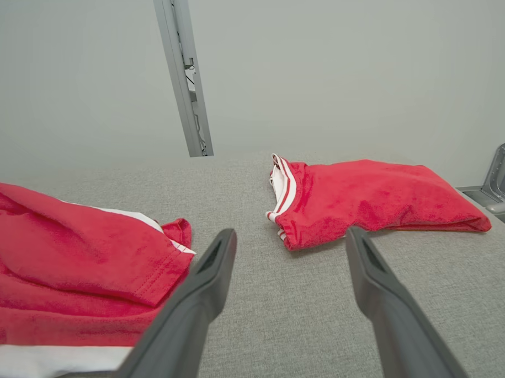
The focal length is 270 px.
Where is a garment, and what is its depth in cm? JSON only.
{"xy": [372, 194], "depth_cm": 29.1}
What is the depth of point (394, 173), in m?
0.331
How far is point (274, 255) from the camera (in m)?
0.256
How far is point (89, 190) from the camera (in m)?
0.369
